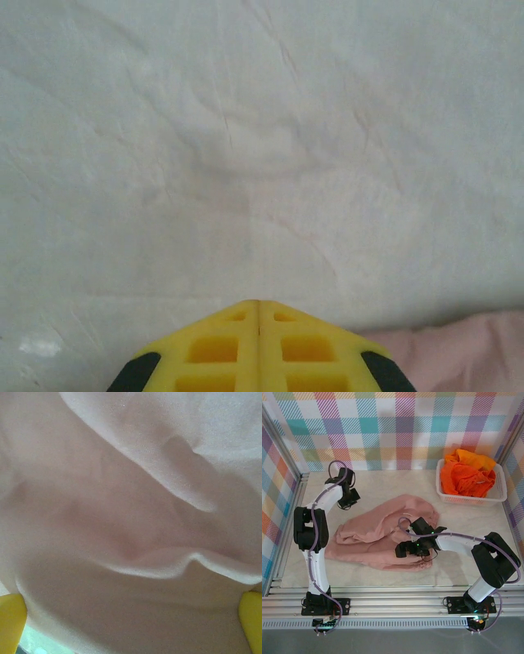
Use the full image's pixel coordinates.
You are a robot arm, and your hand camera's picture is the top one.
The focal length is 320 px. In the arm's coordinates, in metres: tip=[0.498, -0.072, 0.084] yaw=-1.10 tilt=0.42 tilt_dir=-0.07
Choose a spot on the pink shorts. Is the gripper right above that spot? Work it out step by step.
Pink shorts: pixel (462, 351)
Where the gripper would land: (229, 259)
Gap right in the image ≈ 0.130 m
Gap up in the image ≈ -0.062 m
Image right, in the arm's axes = (cos(yaw), sin(yaw)) = (cos(-1.10), sin(-1.10)) = (0.454, -0.891)
Image up, in the arm's axes = (-sin(yaw), cos(yaw)) = (0.891, 0.454)
Move = gap right × image right + gap up × image up = 0.130 × (0.454, -0.891) + (-0.062) × (0.891, 0.454) = (0.004, -0.144) m
Goal = tip + move = (0.498, -0.072) + (0.004, -0.144) = (0.502, -0.216) m
Length of the move = √(0.004² + (-0.144)²) = 0.144 m
Lined up (within 0.02 m)? 0.144 ≥ 0.02, so no
